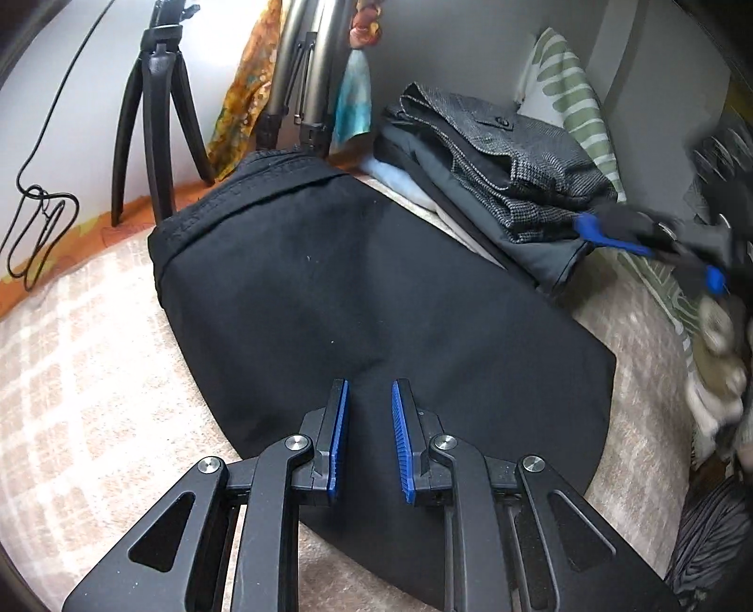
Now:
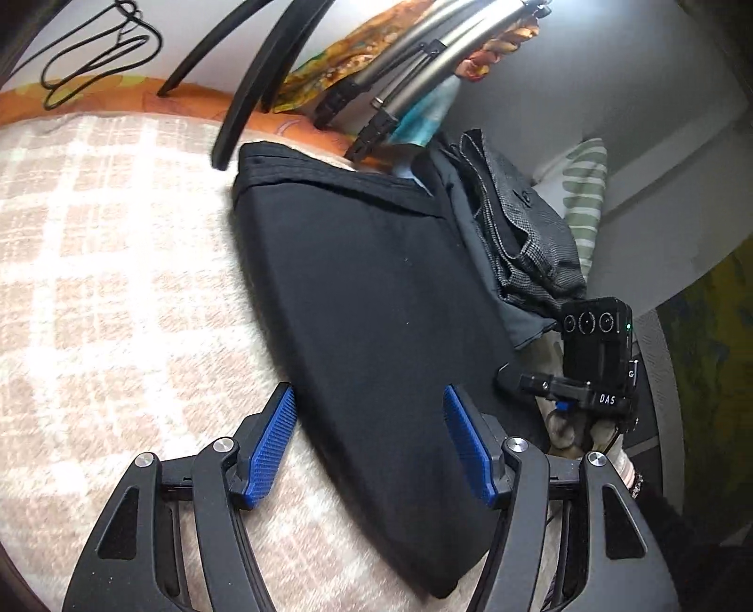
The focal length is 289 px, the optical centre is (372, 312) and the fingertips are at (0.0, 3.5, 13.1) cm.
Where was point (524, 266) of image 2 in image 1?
[522, 192]
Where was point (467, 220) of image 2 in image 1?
[445, 178]
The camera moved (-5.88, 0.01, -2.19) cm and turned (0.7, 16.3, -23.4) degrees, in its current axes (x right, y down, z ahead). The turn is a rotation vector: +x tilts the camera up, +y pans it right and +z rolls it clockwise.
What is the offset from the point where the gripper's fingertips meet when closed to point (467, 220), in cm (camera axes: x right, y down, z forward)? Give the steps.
Same point in image 1: (445, 178)
Lens distortion: significant, but it mostly cancels in the depth
With the camera's turn undone = (445, 178) rotated by (-0.7, -16.3, 23.4) degrees = (407, 211)
Disparity in x = 407 - 467 = -60 px
Pixels from centre = 407 - 372 = 35 px
Depth = (focal length · move right - pixels from centre · move ahead) / disparity = (289 · (-5.88) - 35 · (-2.19)) / (-60) = (-1699.32 - (-76.65)) / (-60) = -1622.67 / (-60) = 27.0 cm
Right of the camera ≈ 9.6 cm
Down from the camera ≈ -9.4 cm
From the fingertips = (right, down, depth) - fingertips = (9.6, -9.4, 27.0) - (0.0, 3.5, 13.1) = (9.6, -12.9, 13.9) cm
Between the fingers? no
